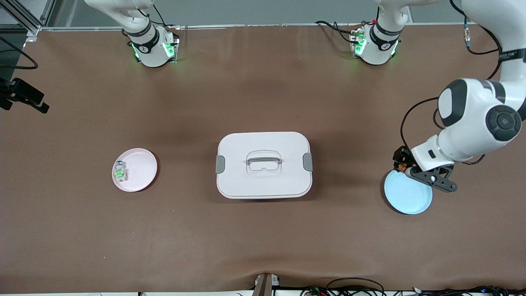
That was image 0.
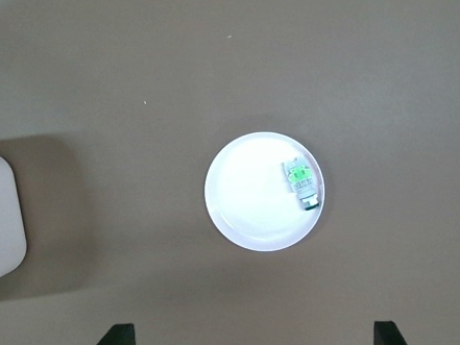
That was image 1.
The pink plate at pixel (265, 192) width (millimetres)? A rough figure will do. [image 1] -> 187mm, roughly.
